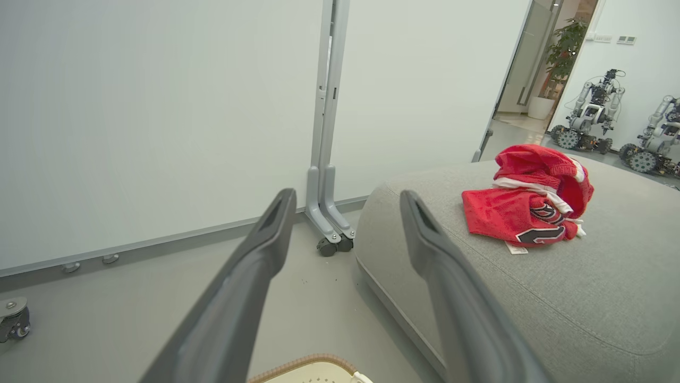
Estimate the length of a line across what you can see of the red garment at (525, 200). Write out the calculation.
Real size ≈ 16.6 cm
Endpoints: (516, 244), (538, 145)
Size in the image = √((538 − 516)² + (244 − 145)²) = 101 px
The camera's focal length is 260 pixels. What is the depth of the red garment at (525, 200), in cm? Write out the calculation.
Depth = focal length × real size / size in the image = 260 × 16.6 / 101 = 42.7 cm
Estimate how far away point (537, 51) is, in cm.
400.3
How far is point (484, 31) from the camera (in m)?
1.065
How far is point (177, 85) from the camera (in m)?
0.587
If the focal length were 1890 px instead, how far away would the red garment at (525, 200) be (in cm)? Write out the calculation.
Depth = focal length × real size / size in the image = 1890 × 16.6 / 101 = 310.6 cm
